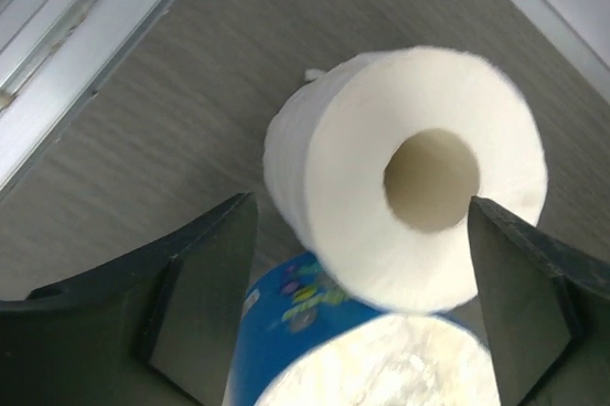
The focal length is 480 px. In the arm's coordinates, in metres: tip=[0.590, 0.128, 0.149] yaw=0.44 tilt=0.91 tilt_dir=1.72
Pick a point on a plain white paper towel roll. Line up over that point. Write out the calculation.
Plain white paper towel roll: pixel (399, 137)
Spot straight below the gripper: (340, 198)
Offset right in the image: about 0.021 m
Offset up in the image: about 0.022 m
Image right, in the arm's axes = (cos(yaw), sin(yaw)) = (cos(0.44), sin(0.44)) = (0.905, 0.426)
Image up, in the arm's axes = (-sin(yaw), cos(yaw)) = (-0.426, 0.905)
Move = offset right * image right + offset up * image up = 0.021 * (0.905, 0.426) + 0.022 * (-0.426, 0.905) = (0.010, 0.029) m
New position = tip + move = (0.590, 0.128) + (0.010, 0.029) = (0.600, 0.157) m
Length of the move = sqrt(0.010^2 + 0.029^2) = 0.031 m
Already lined up (within 0.02 m)? 0.031 >= 0.02, so no
